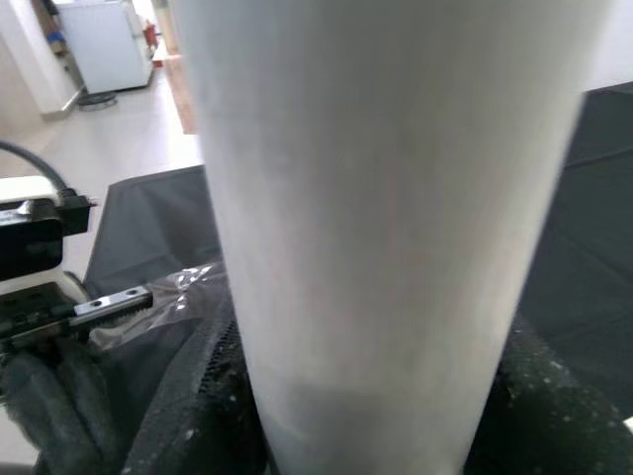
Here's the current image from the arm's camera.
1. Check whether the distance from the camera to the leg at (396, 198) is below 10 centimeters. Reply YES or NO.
YES.
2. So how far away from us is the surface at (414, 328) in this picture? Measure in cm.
I'd estimate 5.2 centimeters.
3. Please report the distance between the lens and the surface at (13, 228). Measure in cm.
Approximately 21.0 centimeters.
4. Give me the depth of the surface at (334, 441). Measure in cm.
I'd estimate 5.6 centimeters.
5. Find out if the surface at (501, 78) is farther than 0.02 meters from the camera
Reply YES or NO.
YES.
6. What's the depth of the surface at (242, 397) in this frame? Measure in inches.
2.4 inches from the camera.
